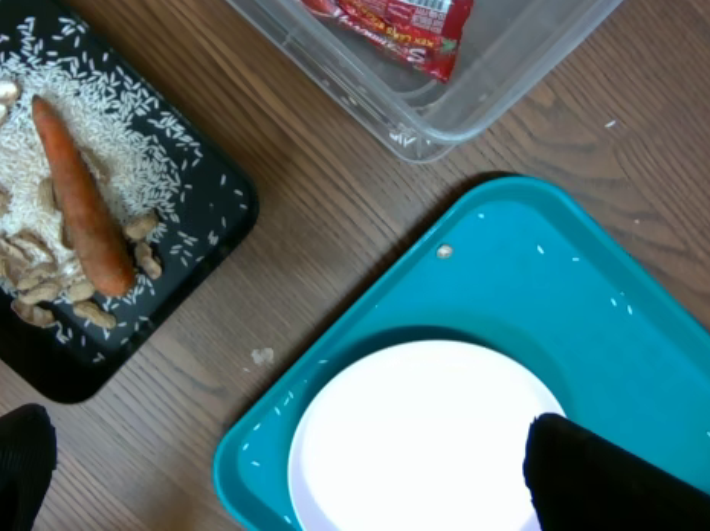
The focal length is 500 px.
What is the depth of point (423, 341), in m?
0.310
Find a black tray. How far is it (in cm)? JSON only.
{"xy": [67, 370], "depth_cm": 33.4}
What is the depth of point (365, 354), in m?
0.330
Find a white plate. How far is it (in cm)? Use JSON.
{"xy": [409, 437], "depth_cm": 33.3}
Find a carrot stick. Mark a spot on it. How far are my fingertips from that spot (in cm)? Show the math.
Where the fingertips would meet: at (287, 433), depth ≈ 9.5 cm
Carrot stick: at (95, 234), depth ≈ 30.0 cm
Ahead = object depth - fingertip depth = 30.0 - 9.5 = 20.5 cm
Right of the fingertips ≈ -11.8 cm
Down from the fingertips ≈ -4.8 cm
Total distance = √(ahead² + right² + down²) = √(20.5² + (-11.8)² + (-4.8)²) = 24.1 cm
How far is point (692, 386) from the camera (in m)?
0.325
